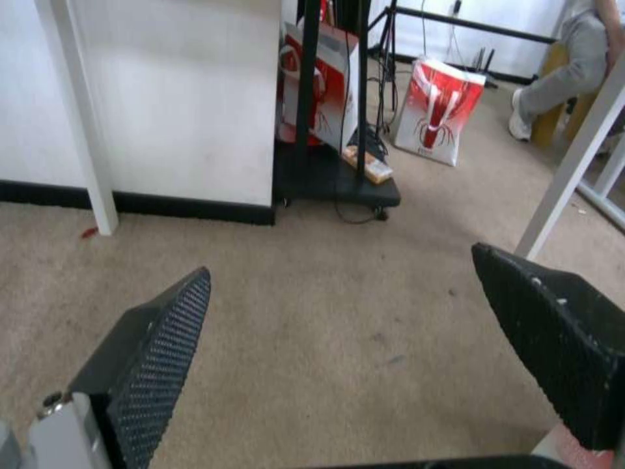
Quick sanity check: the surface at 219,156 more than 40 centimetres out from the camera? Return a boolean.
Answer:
true
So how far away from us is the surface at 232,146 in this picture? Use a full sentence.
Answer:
Along the camera's viewing axis, the surface at 232,146 is 83.5 centimetres out.
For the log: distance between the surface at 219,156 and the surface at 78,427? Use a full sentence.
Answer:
The actual distance between the surface at 219,156 and the surface at 78,427 is close to 83.2 centimetres.
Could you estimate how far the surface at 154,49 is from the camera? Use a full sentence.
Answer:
Relative to the camera, the surface at 154,49 sits at a depth of 71.2 centimetres.
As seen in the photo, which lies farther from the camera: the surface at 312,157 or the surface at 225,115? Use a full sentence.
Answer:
Comparing the surface at 225,115 and the surface at 312,157, the more distant object is the surface at 312,157.
